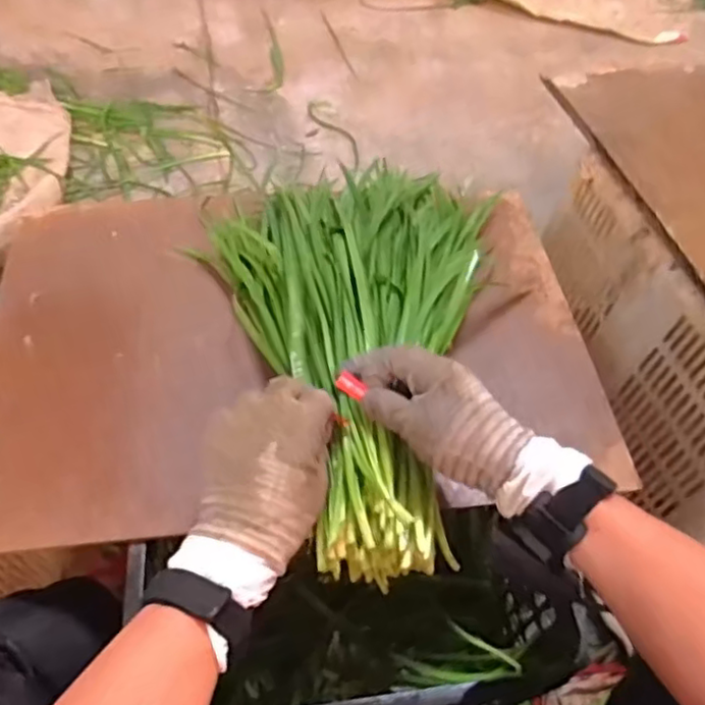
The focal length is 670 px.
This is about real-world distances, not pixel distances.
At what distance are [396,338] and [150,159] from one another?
82.9cm

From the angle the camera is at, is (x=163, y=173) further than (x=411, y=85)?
No

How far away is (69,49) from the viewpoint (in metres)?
1.414

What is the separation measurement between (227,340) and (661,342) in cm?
41.5

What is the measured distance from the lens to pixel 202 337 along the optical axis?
2.027 feet

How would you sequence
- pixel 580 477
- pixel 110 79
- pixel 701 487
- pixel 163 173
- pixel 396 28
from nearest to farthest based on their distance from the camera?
pixel 580 477 < pixel 701 487 < pixel 163 173 < pixel 110 79 < pixel 396 28

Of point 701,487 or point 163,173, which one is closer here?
point 701,487

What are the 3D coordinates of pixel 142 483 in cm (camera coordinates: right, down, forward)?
(-16.7, 10.4, 53.6)

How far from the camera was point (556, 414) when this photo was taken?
0.594 metres

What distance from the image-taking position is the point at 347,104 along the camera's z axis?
1.339 metres

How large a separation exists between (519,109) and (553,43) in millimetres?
264

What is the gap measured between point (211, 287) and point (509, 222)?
1.098 ft

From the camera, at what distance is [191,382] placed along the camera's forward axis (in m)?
0.596

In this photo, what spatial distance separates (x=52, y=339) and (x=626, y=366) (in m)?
0.565

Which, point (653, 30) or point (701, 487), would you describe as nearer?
point (701, 487)

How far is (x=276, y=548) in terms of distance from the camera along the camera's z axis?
42.0cm

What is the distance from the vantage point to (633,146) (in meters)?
0.685

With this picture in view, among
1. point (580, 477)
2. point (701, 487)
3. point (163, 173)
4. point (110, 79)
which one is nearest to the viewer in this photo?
point (580, 477)

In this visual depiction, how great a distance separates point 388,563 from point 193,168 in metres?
0.915

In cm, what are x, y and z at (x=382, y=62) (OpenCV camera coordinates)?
(6.4, -61.8, 144.1)

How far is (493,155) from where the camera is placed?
1289 millimetres

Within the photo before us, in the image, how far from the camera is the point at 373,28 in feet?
4.995

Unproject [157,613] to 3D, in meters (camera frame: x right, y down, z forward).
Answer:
(-0.108, 0.145, 0.372)
